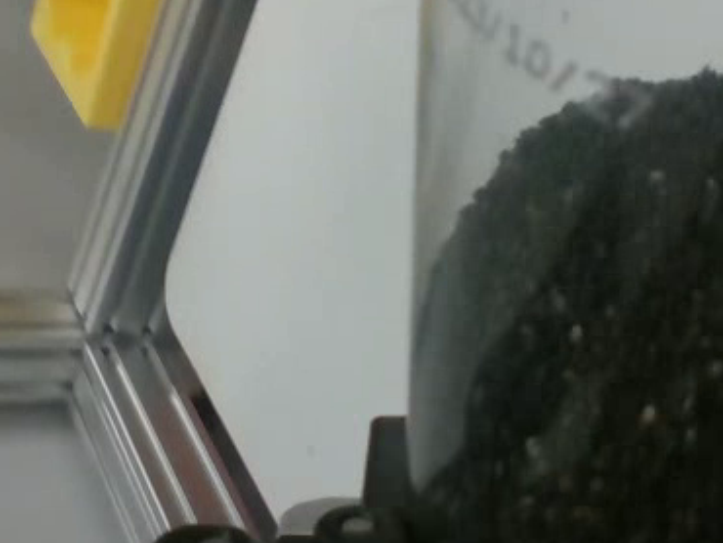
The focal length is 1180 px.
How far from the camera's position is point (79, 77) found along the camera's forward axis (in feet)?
2.214

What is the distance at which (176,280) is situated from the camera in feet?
1.815

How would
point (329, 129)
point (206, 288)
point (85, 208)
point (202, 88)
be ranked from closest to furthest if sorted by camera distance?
point (329, 129)
point (206, 288)
point (202, 88)
point (85, 208)

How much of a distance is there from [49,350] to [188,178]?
0.128 metres

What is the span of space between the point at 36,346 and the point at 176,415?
0.088 meters

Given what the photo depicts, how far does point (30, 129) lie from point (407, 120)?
52.1 centimetres

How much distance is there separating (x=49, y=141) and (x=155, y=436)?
326mm

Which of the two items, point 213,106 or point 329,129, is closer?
point 329,129

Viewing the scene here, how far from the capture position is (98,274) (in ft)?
2.236

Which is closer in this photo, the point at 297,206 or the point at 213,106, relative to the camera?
the point at 297,206

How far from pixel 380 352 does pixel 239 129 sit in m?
0.125

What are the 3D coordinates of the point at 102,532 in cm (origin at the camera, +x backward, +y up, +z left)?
(-63.6, -13.9, 13.7)

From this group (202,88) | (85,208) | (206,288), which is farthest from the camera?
(85,208)

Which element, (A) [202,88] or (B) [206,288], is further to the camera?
(A) [202,88]

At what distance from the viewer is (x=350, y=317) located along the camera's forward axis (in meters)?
0.471

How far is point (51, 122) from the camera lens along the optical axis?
2.967 ft

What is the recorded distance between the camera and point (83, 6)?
71.0cm

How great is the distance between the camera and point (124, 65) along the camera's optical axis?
0.650 meters

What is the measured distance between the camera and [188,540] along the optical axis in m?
0.132

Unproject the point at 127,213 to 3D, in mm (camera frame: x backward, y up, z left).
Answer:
(-659, 32, 129)

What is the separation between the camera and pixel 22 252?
78.3 cm

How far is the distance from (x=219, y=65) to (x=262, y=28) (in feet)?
0.430

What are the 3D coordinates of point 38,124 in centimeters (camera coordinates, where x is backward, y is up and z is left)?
(-89.9, 11.2, 24.4)
